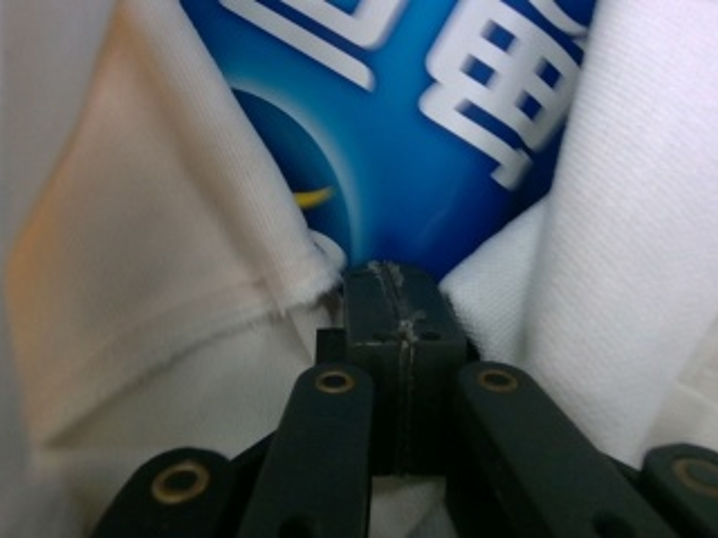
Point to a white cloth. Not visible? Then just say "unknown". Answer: (207, 292)
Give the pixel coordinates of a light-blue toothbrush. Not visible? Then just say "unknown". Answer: unknown
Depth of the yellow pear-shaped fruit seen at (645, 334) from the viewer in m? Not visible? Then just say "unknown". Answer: unknown
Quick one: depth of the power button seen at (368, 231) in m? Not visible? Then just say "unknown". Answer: unknown
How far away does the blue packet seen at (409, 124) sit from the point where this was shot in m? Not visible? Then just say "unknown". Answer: 0.131 metres.
